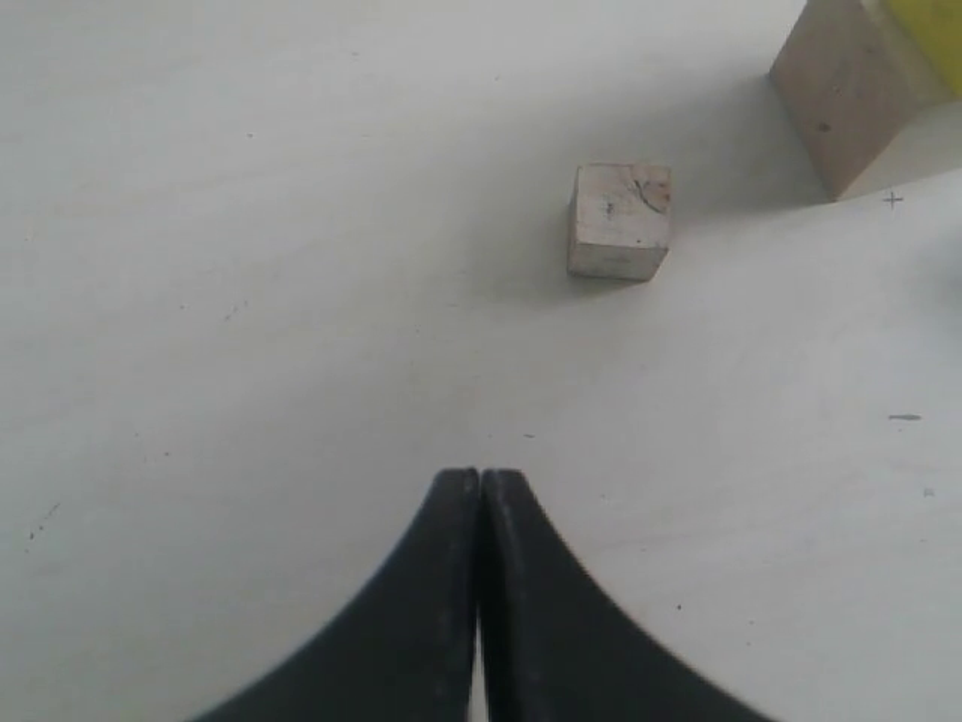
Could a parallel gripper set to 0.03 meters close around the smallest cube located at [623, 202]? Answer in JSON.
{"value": false}

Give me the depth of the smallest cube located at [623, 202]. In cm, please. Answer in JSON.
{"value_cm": 32.0}

